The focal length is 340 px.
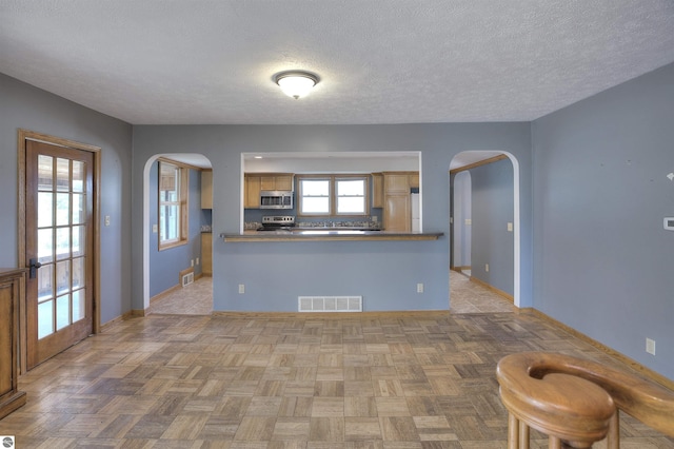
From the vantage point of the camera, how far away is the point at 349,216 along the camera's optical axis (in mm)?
7387

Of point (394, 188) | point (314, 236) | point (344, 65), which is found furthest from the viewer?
point (394, 188)

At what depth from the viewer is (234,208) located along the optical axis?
4.39 metres

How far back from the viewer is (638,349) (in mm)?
2904

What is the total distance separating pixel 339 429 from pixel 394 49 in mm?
2517

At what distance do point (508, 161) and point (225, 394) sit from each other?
4699 millimetres

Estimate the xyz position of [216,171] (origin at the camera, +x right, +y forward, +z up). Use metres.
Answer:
(-1.54, 4.39, 0.68)

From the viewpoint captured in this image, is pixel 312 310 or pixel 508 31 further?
pixel 312 310

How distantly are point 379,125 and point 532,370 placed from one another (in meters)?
4.01

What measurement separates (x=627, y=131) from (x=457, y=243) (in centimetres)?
491

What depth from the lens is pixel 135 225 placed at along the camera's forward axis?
4.42 meters

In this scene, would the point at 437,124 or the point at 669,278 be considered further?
the point at 437,124

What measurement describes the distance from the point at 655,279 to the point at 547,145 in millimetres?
1896

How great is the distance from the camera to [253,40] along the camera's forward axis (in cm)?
225

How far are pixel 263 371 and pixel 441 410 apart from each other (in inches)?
57.3

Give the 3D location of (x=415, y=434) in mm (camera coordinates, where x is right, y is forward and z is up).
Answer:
(477, 2096, -1276)

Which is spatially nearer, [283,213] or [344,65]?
[344,65]

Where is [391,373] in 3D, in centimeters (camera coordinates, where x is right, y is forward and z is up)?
(45, 288, -124)

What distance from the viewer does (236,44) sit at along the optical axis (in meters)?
2.30

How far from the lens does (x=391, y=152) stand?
442 centimetres

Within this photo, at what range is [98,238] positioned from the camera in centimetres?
381

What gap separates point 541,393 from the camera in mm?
521

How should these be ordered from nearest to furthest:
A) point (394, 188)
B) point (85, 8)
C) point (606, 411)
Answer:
point (606, 411), point (85, 8), point (394, 188)
